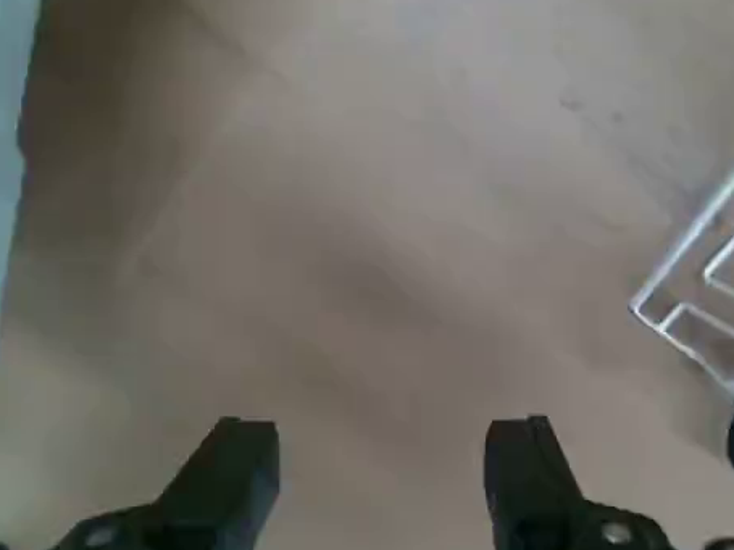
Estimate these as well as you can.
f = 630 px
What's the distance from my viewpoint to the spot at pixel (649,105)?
16.1 inches.
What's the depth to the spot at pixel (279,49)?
17.0 inches.
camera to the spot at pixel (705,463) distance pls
18.2 inches.
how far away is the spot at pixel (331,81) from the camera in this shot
17.0 inches.
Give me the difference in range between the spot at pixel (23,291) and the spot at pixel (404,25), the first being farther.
3.2 inches.
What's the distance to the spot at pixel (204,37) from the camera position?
17.2 inches.
